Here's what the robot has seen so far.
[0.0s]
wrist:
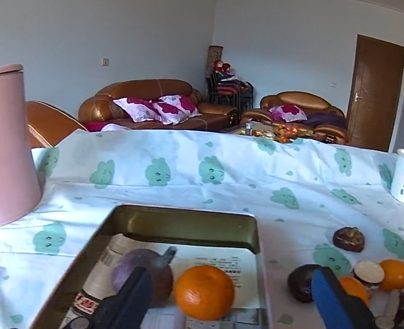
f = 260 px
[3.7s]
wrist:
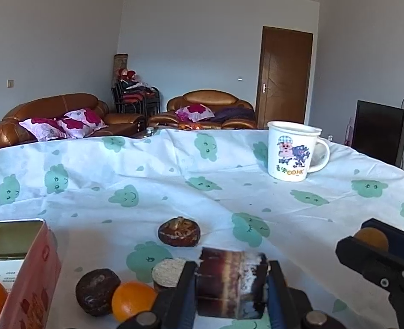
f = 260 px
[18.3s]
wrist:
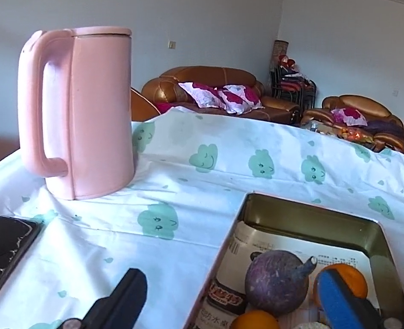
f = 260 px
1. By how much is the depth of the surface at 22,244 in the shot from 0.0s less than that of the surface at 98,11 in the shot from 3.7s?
331.5 centimetres
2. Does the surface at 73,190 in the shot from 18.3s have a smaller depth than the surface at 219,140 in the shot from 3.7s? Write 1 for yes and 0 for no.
1
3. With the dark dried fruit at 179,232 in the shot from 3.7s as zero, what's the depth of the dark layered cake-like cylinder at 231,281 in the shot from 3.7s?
-14.6 centimetres
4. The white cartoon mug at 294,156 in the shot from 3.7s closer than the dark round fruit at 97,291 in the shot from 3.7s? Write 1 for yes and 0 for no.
0
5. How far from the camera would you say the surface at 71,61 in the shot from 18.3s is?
25.4 centimetres
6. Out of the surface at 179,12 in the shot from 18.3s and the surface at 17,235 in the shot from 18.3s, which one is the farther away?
The surface at 179,12 in the shot from 18.3s
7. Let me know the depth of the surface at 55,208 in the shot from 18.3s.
27.8 centimetres
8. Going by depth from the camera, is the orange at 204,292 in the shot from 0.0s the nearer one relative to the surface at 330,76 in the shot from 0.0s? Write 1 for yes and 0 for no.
1
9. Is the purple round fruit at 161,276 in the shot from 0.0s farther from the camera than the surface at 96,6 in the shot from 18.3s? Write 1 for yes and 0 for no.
0
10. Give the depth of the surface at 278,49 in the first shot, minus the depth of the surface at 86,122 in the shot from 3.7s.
127.1 centimetres
